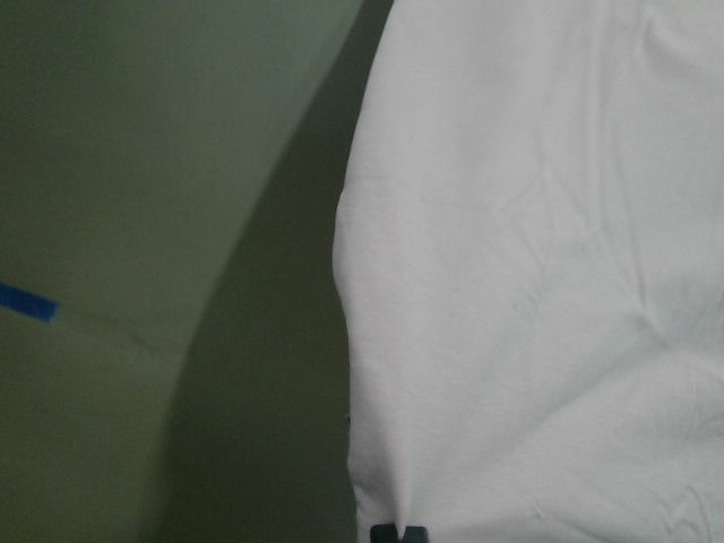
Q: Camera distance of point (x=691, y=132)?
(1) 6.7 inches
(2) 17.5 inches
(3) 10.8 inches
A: 3
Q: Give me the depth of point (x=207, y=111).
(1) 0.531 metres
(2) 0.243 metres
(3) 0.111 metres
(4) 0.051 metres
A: 2
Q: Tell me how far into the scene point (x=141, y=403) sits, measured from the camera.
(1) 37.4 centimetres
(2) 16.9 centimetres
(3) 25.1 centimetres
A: 3
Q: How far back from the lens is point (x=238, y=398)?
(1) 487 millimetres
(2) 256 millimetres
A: 2
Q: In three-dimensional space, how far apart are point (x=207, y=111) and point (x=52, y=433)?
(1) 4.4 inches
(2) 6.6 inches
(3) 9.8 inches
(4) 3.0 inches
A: 2
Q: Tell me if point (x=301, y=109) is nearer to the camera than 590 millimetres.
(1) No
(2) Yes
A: 2
